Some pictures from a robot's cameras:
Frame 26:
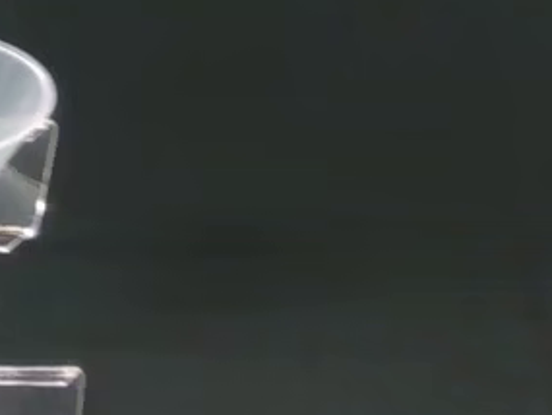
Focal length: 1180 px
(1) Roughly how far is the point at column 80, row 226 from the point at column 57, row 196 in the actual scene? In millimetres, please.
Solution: 33
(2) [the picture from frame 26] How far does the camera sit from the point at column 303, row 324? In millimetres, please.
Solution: 671
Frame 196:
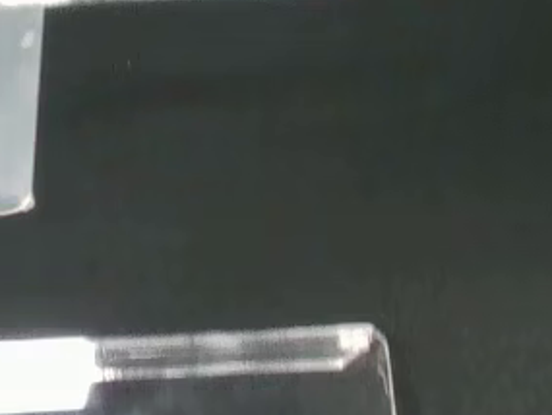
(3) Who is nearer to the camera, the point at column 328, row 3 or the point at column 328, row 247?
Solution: point at column 328, row 247
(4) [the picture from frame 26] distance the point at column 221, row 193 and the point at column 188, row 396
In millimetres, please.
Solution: 170
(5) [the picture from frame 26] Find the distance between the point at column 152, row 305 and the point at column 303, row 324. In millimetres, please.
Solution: 87
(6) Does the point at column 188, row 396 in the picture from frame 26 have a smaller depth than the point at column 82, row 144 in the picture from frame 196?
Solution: nope
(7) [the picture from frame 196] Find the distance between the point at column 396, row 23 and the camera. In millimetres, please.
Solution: 388
